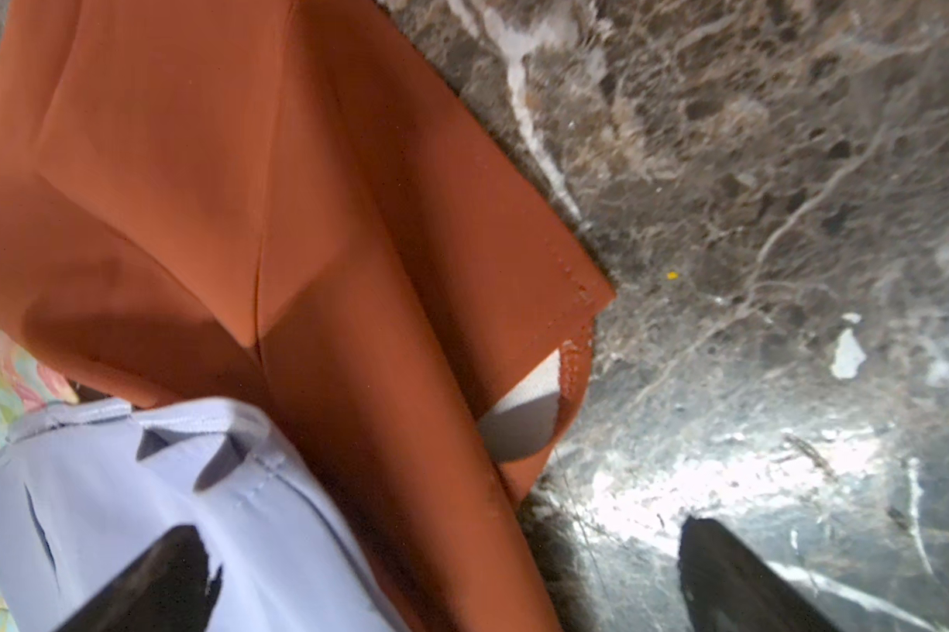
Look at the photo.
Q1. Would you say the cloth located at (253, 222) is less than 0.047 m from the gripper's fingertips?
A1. No.

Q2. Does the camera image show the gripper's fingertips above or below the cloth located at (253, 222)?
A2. Below.

